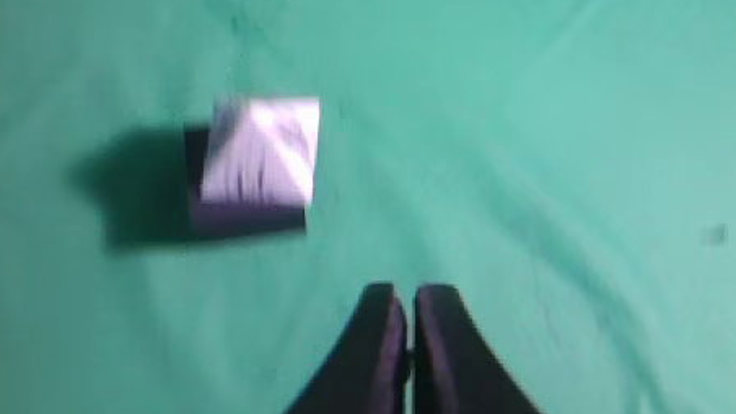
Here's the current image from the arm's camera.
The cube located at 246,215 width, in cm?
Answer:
About 6.9cm.
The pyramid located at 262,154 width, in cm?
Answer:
About 5.6cm.
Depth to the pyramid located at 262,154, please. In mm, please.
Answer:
416mm, roughly.
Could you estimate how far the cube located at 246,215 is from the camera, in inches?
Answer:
It's 17.4in away.
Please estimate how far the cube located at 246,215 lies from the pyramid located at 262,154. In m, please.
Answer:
Somewhere around 0.046m.
